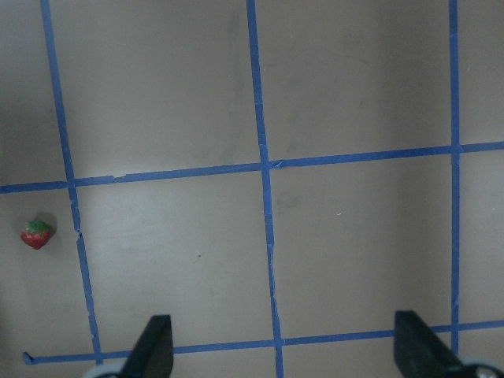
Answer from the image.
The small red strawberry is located 39.1 cm from the end effector's fingertips.
